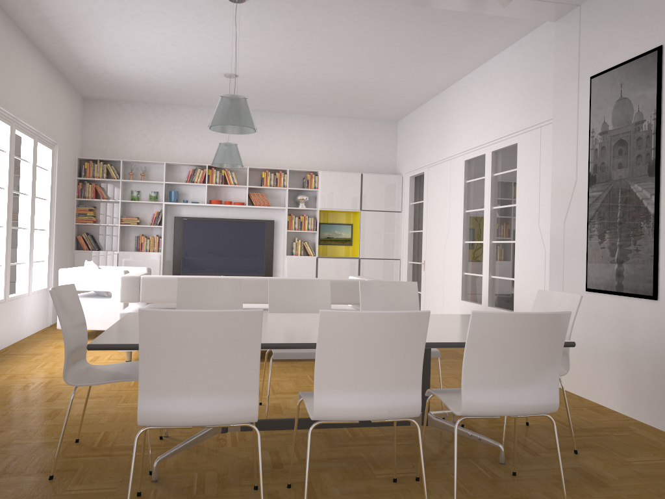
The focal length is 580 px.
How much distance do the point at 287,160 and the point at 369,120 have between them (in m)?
1.66

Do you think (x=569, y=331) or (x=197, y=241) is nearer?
(x=569, y=331)

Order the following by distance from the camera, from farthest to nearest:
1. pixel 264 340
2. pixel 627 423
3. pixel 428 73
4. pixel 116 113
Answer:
pixel 116 113 → pixel 428 73 → pixel 627 423 → pixel 264 340

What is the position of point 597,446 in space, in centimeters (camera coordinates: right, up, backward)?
(163, -129, -355)

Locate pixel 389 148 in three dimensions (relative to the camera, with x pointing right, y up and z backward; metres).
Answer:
(1.04, 1.62, -10.46)

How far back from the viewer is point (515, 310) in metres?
6.18

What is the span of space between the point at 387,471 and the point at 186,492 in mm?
1036

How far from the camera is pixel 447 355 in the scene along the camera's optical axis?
647cm

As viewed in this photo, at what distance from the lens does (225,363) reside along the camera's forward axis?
2.29m

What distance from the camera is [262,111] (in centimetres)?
999

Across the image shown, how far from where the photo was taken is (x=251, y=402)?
2.34 meters

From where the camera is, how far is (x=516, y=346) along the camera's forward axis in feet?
8.26

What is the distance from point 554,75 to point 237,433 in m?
4.16

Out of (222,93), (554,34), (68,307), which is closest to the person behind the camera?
(68,307)

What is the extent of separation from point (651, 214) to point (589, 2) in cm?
197

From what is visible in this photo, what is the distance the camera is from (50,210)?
25.4 feet

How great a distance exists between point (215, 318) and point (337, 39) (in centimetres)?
495

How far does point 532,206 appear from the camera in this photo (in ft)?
19.4

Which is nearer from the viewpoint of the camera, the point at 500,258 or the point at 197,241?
the point at 500,258

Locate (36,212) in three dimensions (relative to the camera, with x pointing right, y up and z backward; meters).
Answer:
(-3.74, 0.32, -7.26)

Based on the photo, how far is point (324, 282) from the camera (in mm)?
4408

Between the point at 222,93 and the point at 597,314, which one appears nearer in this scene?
the point at 597,314

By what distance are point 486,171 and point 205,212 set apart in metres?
4.88
